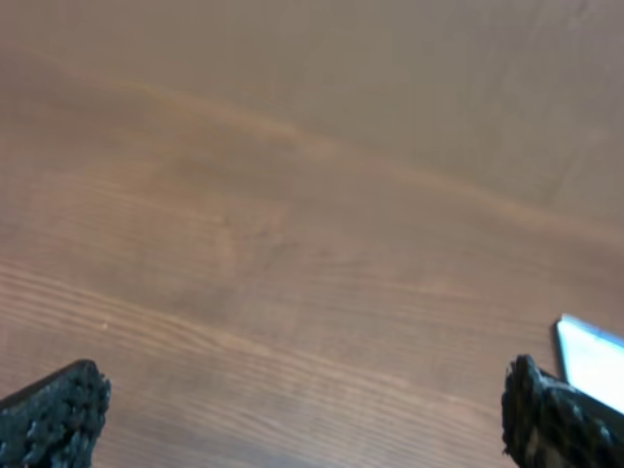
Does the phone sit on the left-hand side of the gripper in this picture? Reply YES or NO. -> NO
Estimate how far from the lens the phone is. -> About 331 millimetres.
